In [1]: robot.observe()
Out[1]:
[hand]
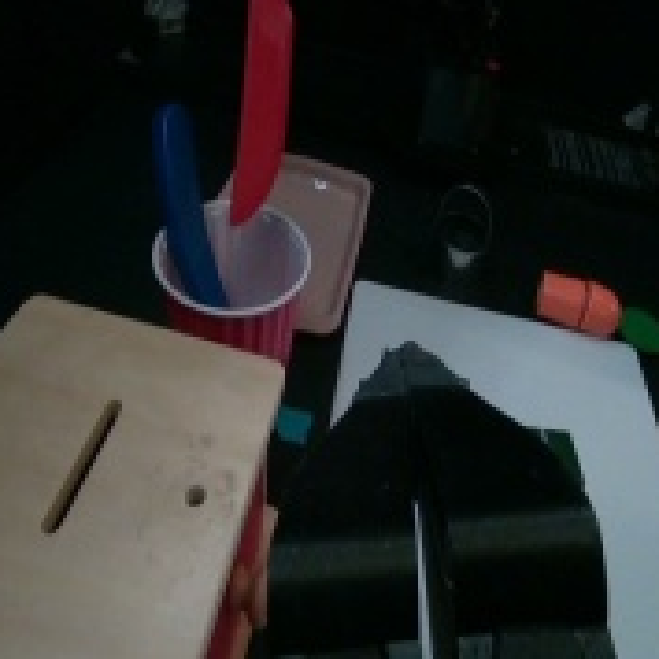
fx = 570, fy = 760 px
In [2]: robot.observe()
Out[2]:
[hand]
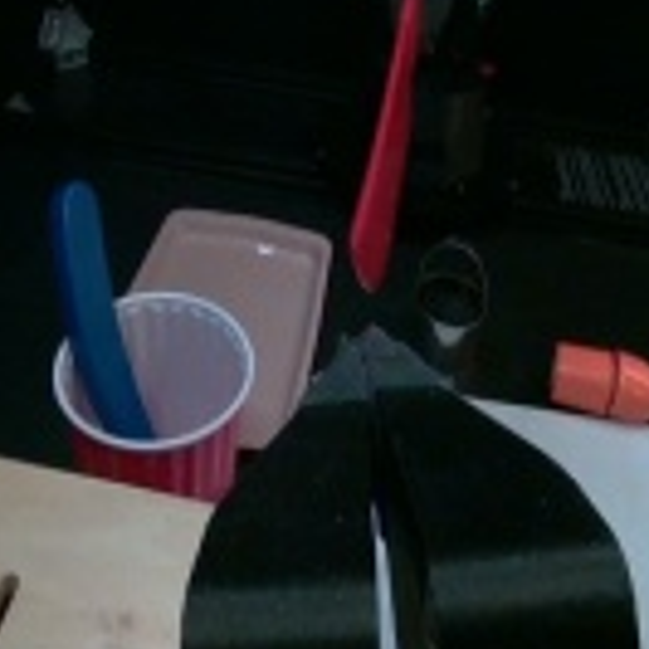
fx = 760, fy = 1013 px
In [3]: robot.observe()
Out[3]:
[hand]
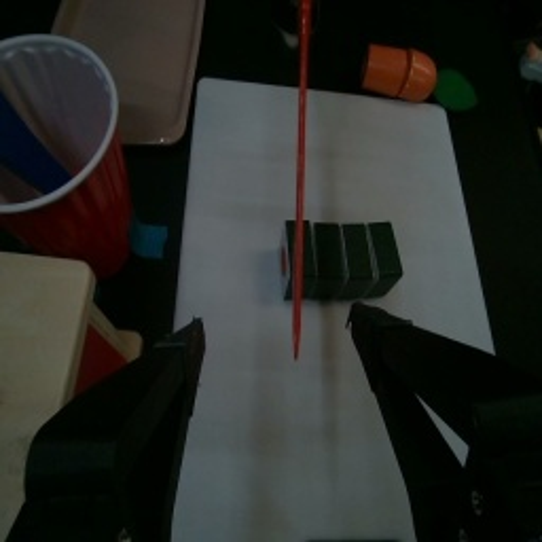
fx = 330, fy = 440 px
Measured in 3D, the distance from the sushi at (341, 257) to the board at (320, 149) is 5.1 inches.
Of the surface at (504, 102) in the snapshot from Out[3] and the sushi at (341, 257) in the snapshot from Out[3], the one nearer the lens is the sushi at (341, 257) in the snapshot from Out[3].
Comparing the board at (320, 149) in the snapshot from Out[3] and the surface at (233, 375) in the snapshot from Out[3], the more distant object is the board at (320, 149) in the snapshot from Out[3].
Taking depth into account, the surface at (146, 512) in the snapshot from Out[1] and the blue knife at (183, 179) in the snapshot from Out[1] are 7.1 inches apart.
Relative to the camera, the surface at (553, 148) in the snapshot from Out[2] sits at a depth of 34.2 inches.
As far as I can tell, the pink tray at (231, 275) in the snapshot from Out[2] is 25.6 inches from the camera.
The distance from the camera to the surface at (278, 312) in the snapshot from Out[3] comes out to 11.3 inches.
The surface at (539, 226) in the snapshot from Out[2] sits 29.8 inches from the camera.
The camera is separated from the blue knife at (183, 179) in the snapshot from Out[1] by 14.9 inches.
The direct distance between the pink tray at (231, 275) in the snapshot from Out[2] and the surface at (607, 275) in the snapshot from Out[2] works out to 14.0 inches.
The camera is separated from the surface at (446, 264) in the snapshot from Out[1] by 23.2 inches.
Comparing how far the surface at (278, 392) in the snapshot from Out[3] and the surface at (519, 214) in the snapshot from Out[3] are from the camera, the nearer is the surface at (278, 392) in the snapshot from Out[3].
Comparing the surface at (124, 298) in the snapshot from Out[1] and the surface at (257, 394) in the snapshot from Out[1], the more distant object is the surface at (124, 298) in the snapshot from Out[1].
